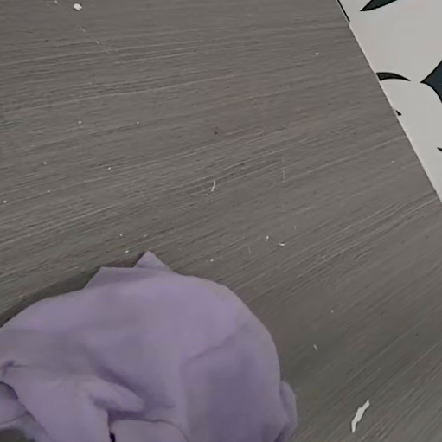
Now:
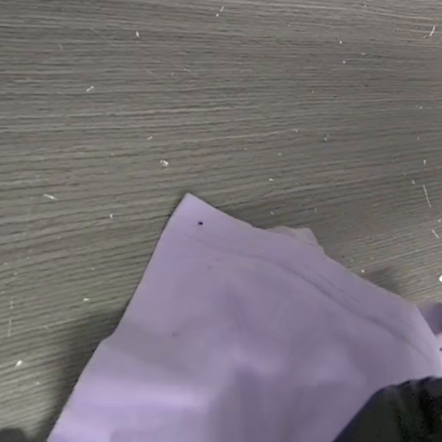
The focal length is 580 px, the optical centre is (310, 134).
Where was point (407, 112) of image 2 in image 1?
[197, 269]
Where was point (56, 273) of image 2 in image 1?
out of view
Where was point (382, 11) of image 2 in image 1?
[159, 189]
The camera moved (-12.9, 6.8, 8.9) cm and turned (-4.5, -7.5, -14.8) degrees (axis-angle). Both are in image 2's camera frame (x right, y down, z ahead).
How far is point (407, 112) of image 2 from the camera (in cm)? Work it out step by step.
In image 1: (197, 269)
Lens distortion: small, but non-square pixels can throw off triangulation
Estimated depth ≈ 44.9 cm
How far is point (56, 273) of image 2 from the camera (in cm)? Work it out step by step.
In image 1: out of view, so can't triangulate
Estimated depth ≈ 27.4 cm
